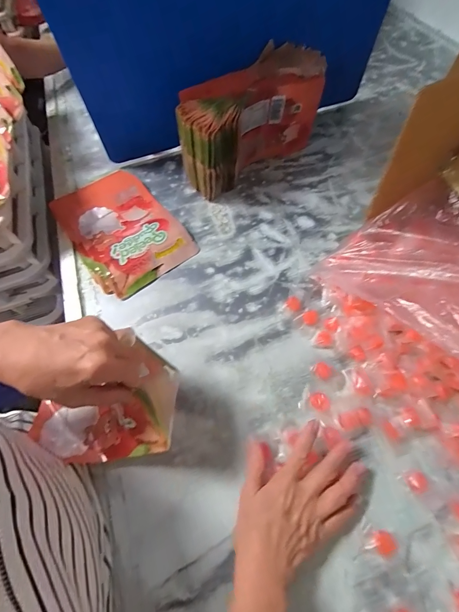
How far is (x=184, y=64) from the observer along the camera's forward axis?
393 mm

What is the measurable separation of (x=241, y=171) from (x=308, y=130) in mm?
156

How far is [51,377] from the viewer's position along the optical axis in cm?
27.3

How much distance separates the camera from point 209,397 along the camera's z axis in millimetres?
433

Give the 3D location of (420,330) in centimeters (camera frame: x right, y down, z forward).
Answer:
(19.9, 2.4, 32.5)

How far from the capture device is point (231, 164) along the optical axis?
1.769 feet

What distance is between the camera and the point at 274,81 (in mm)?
497

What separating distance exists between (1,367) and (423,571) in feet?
1.524

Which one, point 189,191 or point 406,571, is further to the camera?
point 189,191

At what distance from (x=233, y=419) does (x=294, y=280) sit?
0.234 meters

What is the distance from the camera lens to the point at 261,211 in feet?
1.894

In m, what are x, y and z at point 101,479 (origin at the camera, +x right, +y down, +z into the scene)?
(-0.155, 0.207, 0.404)

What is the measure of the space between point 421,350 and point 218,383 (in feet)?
0.897

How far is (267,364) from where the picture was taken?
45.5 cm

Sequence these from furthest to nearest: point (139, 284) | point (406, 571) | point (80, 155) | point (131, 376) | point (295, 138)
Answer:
point (80, 155) > point (295, 138) > point (139, 284) > point (406, 571) > point (131, 376)

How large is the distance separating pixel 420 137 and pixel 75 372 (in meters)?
0.417

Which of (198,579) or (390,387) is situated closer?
(198,579)

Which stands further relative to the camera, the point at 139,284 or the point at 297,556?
the point at 139,284

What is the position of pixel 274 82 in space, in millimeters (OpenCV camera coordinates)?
(78, -384, 497)

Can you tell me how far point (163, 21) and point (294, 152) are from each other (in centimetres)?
41.4

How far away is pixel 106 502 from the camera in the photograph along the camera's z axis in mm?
395

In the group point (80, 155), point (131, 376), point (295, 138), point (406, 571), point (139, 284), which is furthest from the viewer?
point (80, 155)

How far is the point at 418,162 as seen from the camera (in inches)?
13.94
